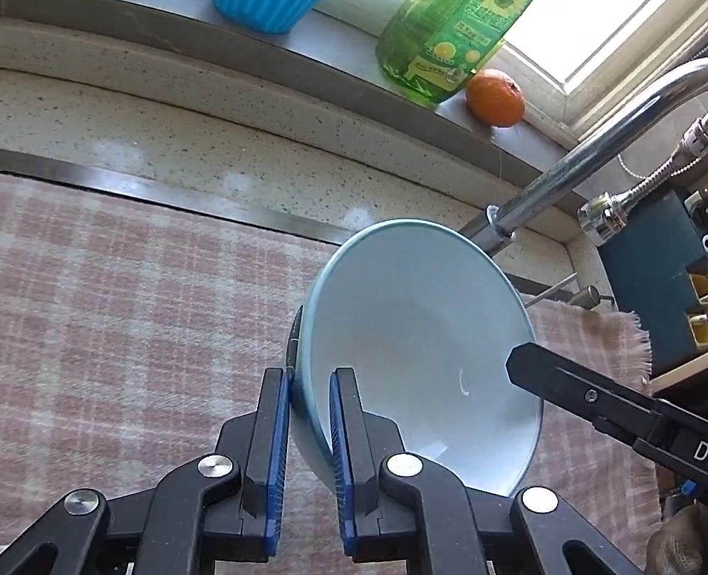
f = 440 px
How far does the camera sit from pixel 304,497 (m)? Answer: 0.229 metres
How far does the camera sit from the pink-and-cream checked cloth at 32,307 (m)? Answer: 0.189 metres
How far does the camera sit from pixel 381,92 (m)? Answer: 0.388 metres
How far does the camera sit from the bowl at 417,350 (m)? Answer: 0.179 metres
How far does the camera sit from pixel 661,388 (m)? Answer: 0.476 metres
How far does the camera sit from pixel 528,276 (m)? Answer: 0.532 metres
